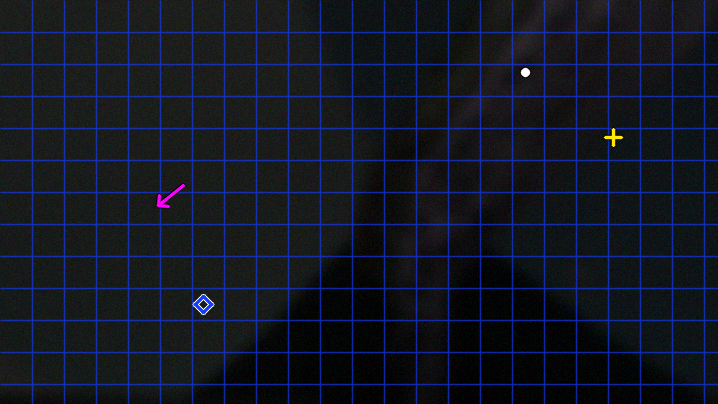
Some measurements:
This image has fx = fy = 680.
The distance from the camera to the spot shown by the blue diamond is 146mm.
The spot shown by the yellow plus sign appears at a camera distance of 146mm.
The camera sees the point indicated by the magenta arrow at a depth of 142mm.
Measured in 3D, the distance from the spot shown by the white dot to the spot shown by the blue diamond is 93mm.
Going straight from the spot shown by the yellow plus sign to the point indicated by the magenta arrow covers 97mm.
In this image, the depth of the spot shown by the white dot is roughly 78mm.
